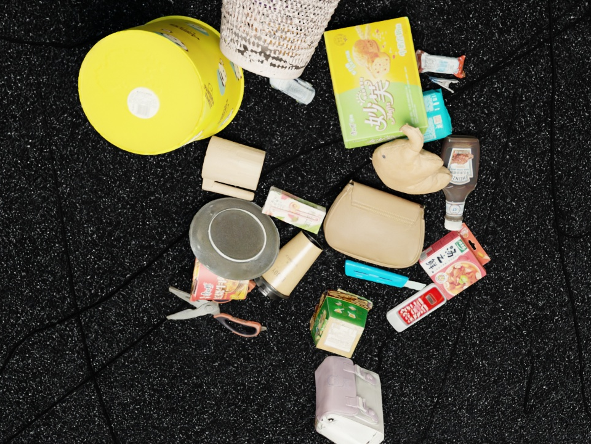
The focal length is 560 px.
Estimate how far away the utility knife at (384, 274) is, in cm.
123.2
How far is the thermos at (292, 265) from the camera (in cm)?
117.0
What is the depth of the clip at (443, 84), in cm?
110.2
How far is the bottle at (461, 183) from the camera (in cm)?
116.2
